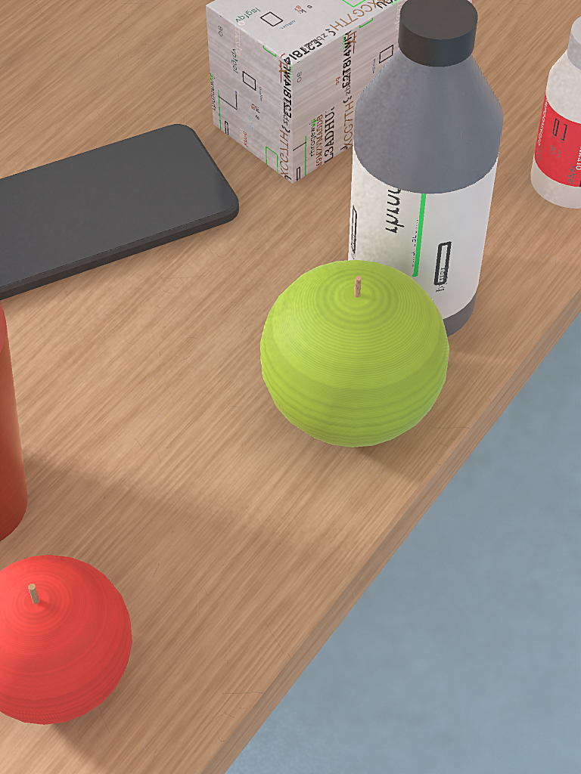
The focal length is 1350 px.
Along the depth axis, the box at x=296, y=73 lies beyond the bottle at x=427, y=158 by 10.1 centimetres.
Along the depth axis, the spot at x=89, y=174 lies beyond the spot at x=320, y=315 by 14.3 centimetres.
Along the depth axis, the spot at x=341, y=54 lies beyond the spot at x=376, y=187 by 9.4 centimetres.
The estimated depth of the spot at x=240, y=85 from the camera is 67.8 centimetres.
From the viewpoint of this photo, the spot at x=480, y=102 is 53.8 centimetres away.
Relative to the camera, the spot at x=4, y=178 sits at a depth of 68.6 centimetres.
